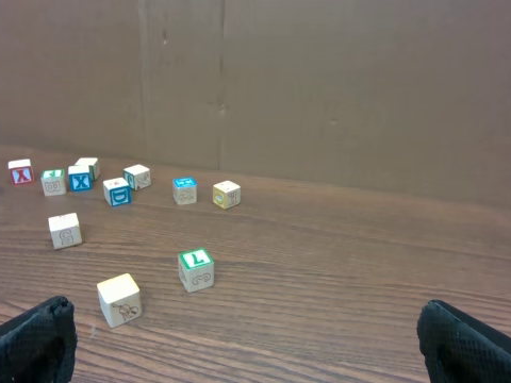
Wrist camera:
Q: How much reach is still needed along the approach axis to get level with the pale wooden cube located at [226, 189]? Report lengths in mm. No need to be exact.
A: 392 millimetres.
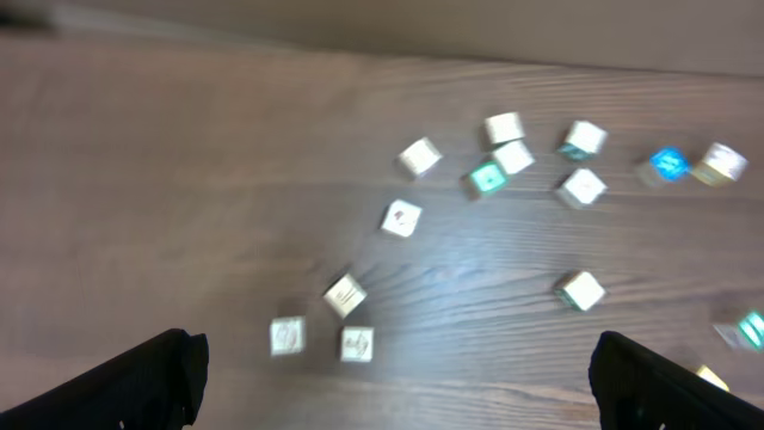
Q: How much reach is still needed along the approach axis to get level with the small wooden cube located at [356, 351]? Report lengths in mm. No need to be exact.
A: 213 millimetres.
